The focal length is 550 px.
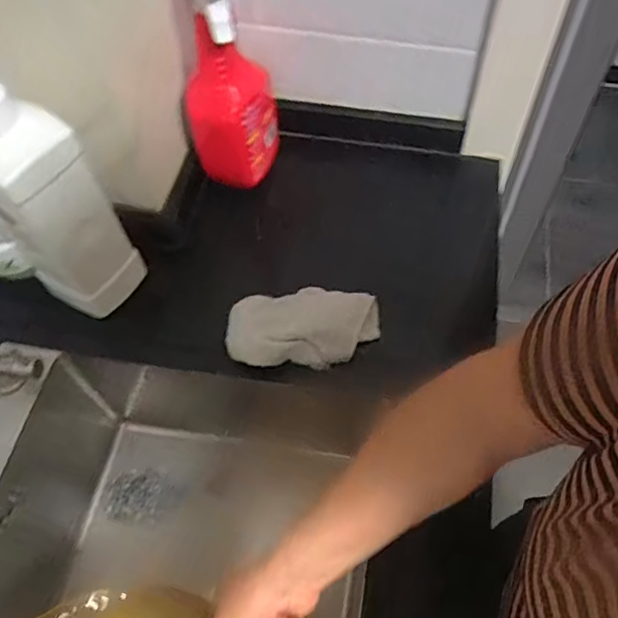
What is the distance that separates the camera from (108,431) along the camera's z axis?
0.753m

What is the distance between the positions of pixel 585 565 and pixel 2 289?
0.614 metres

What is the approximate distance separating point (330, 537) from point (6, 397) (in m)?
0.367

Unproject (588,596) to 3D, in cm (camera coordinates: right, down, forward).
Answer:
(13.2, 13.5, 23.6)

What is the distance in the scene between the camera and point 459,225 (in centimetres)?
76.2

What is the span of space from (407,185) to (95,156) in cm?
38.5

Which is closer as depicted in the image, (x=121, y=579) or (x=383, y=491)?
(x=383, y=491)

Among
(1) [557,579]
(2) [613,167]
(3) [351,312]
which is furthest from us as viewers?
(2) [613,167]

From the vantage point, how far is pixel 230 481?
2.292ft

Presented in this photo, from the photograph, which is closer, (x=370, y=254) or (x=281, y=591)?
(x=281, y=591)

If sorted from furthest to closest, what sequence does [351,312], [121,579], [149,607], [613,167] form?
[613,167] > [121,579] > [351,312] > [149,607]

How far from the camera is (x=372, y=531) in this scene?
1.271 feet

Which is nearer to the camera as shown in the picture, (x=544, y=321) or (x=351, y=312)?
(x=544, y=321)

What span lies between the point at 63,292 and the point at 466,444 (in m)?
0.450

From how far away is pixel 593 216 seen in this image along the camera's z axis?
1.650m

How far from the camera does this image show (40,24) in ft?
1.616

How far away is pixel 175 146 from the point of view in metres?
0.654

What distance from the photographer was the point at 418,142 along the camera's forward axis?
2.346ft

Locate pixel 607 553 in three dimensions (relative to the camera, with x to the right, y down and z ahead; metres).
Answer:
(0.134, 0.109, 0.225)

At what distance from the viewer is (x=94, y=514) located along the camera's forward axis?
66.0 cm

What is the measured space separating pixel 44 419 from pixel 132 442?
0.129m

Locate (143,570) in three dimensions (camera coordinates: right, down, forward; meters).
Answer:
(-0.201, 0.319, 0.666)

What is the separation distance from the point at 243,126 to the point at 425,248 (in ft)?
0.976
